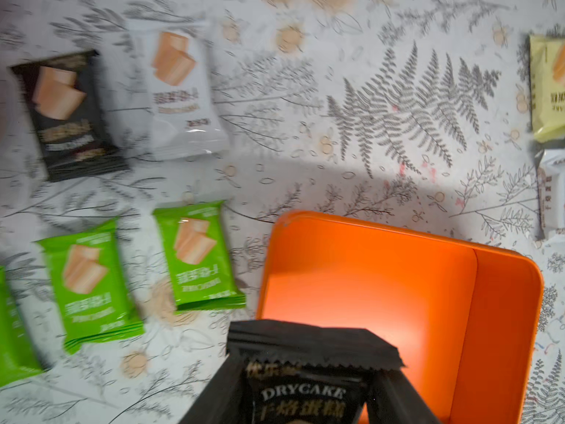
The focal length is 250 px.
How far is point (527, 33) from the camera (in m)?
0.214
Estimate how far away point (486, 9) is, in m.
0.209
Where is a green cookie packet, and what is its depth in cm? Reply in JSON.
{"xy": [202, 280], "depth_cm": 18.3}
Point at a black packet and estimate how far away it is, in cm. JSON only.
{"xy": [80, 151], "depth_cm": 16.8}
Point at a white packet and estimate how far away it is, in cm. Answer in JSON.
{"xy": [188, 133], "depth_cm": 17.5}
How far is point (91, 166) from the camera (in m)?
0.173
